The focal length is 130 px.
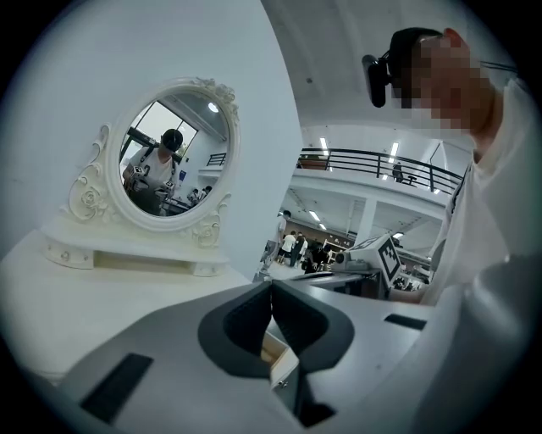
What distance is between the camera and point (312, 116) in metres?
3.472

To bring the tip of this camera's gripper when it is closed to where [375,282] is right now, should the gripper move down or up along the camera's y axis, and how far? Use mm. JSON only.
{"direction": "down", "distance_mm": 38}

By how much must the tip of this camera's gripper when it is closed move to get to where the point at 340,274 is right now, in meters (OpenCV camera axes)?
(0.098, 0.033, 0.061)

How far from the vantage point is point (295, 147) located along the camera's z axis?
1110 millimetres

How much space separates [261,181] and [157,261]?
734 millimetres

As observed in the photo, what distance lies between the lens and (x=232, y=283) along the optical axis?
57.8 centimetres

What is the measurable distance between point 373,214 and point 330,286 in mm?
2811

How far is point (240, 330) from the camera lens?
0.063m

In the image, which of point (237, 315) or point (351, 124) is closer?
point (237, 315)

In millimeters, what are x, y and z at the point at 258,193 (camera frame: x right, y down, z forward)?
(-79, -164, 864)

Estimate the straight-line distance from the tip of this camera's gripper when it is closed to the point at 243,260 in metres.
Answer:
0.882

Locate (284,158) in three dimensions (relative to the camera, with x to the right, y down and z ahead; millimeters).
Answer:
(115, -486, 1002)

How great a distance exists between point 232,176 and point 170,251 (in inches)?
17.71

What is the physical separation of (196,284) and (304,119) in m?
5.073

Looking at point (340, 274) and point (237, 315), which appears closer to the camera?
point (237, 315)

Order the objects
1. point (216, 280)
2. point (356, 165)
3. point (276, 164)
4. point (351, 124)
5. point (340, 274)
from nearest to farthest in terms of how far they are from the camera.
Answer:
point (340, 274), point (216, 280), point (276, 164), point (356, 165), point (351, 124)

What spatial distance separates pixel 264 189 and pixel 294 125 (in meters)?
0.687

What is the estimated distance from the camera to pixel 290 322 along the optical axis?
0.079 m

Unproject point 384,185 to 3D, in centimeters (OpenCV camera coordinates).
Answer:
(236.4, -66.9, 208.0)

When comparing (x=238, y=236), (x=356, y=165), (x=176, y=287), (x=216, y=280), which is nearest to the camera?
(x=176, y=287)

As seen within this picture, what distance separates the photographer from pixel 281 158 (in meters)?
0.968

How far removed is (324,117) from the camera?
10.885 feet

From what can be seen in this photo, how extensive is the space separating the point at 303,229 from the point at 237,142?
193.90 inches

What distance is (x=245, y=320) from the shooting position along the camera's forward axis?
0.068m

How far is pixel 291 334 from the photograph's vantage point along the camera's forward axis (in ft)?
0.249

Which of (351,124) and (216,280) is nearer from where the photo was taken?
(216,280)

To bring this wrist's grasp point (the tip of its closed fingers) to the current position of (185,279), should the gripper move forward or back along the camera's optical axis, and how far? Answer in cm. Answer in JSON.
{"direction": "forward", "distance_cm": 32.3}
